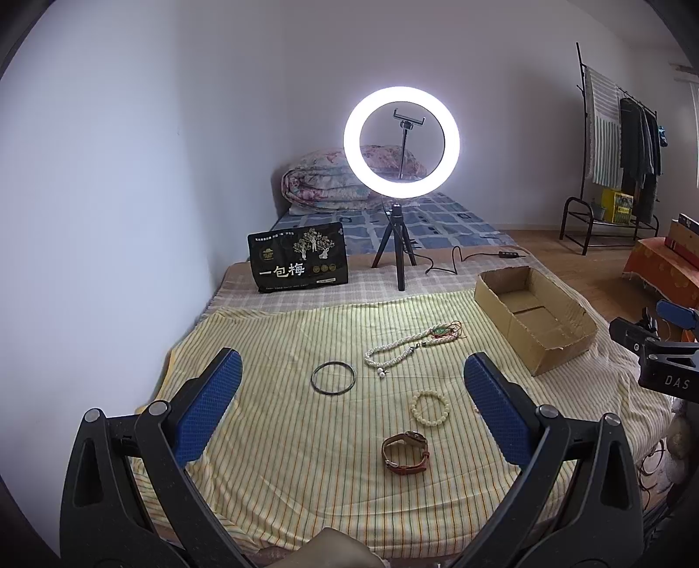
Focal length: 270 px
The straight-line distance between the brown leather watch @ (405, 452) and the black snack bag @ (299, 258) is 0.49 metres.
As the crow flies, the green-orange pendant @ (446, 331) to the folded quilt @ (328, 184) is 1.03 metres.
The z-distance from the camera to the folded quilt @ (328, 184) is 1.30 metres.
